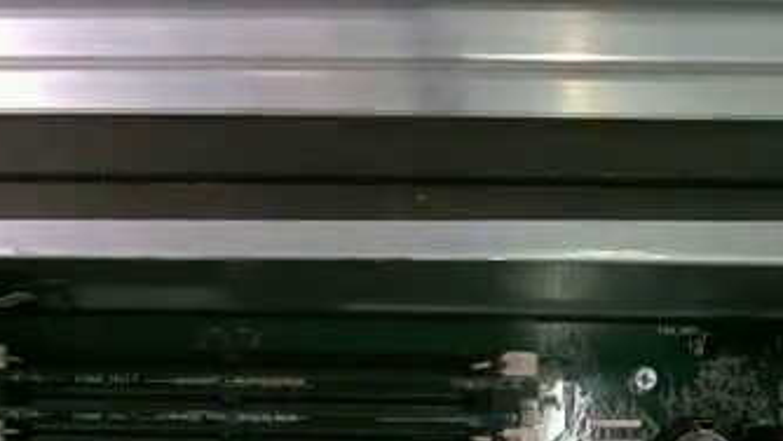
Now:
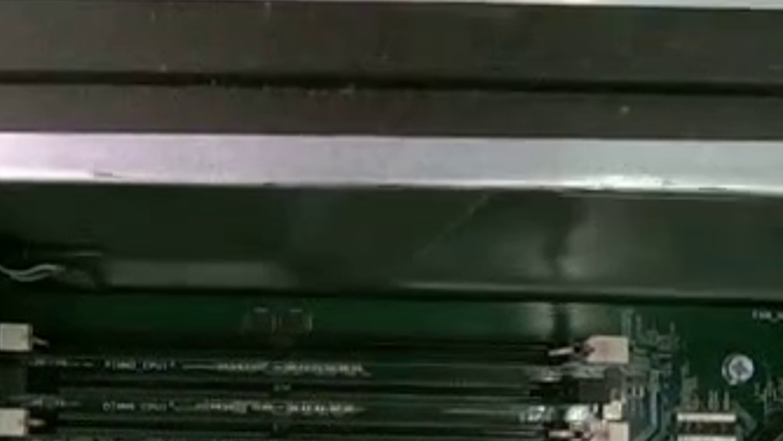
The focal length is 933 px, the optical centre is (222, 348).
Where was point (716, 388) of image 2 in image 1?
[624, 397]
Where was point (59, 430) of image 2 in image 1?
[33, 438]
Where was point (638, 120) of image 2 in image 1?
[431, 205]
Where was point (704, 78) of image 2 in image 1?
[481, 172]
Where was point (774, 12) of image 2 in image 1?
[535, 121]
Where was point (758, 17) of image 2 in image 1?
[522, 125]
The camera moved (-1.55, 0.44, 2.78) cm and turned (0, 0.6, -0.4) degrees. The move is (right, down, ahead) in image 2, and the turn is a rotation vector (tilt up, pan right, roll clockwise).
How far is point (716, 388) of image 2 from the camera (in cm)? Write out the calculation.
In image 1: (624, 397)
Lens distortion: small
Without the rotation = (624, 397) rotated by (0, -0.6, 0.4) degrees = (612, 400)
Parallax in x = 612 − 716 = -104 px
Pixels from centre = 612 − 222 = 390 px
Depth = (focal length × move right − pixels from centre × move ahead) ÷ parallax = (933 × (-1.55) − 390 × 2.78) ÷ (-104) = (-1446.15 − 1084.2) ÷ (-104) = -2530.35 ÷ (-104) = 24.3 cm
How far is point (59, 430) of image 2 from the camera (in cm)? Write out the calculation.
In image 1: (33, 438)
Lens distortion: small
Without the rotation = (33, 438) rotated by (0, -0.6, 0.4) degrees = (22, 437)
Parallax in x = 22 − 59 = -37 px
Pixels from centre = 22 − 222 = -200 px
Depth = (focal length × move right − pixels from centre × move ahead) ÷ parallax = (933 × (-1.55) − (-200) × 2.78) ÷ (-37) = (-1446.15 − (-556)) ÷ (-37) = -890.15 ÷ (-37) = 24.1 cm
